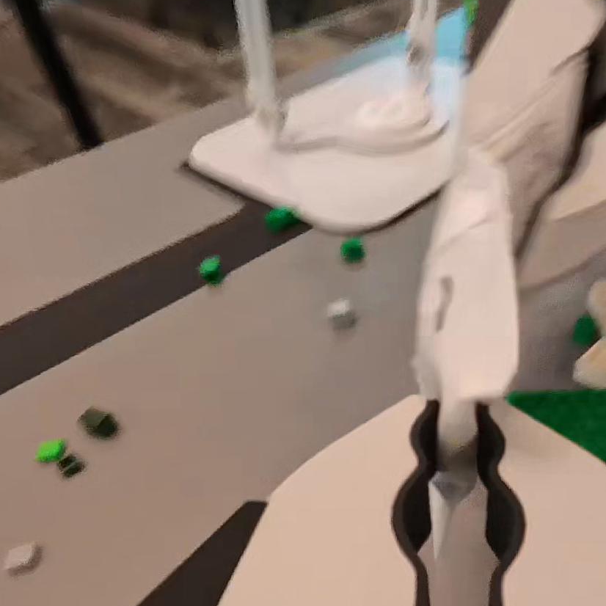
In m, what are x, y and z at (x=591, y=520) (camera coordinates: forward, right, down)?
(0.078, 0.043, 0.032)

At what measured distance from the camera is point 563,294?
0.278 m

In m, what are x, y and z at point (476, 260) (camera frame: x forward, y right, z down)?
(0.119, 0.035, -0.009)

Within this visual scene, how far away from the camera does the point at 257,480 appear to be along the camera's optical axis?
22.4 cm

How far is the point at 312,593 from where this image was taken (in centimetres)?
7.4

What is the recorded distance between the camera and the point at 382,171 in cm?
39.3

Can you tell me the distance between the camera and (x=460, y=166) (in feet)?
0.503

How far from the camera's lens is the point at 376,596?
7.2 cm

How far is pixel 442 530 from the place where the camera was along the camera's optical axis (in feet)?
0.592

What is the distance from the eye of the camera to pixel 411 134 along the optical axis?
41.9 cm

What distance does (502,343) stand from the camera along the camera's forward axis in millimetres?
106
